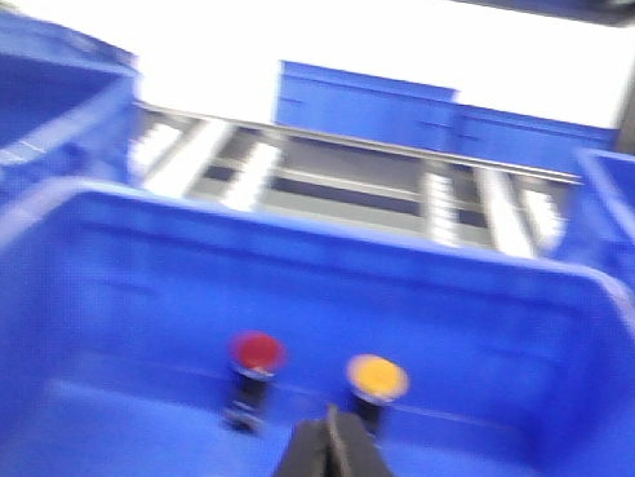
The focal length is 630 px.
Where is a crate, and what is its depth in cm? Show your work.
Location: (322, 98)
Edges: (279, 92), (453, 121)
Span in pixels = √((453 - 279)² + (121 - 92)²) = 176 px
True span ≈ 33.4 cm
Distance = focal length · true span / span in pixels = 630 · 33.4 / 176 = 119.6 cm
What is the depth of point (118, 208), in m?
0.46
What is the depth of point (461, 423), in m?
0.51
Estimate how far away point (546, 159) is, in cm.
136.9
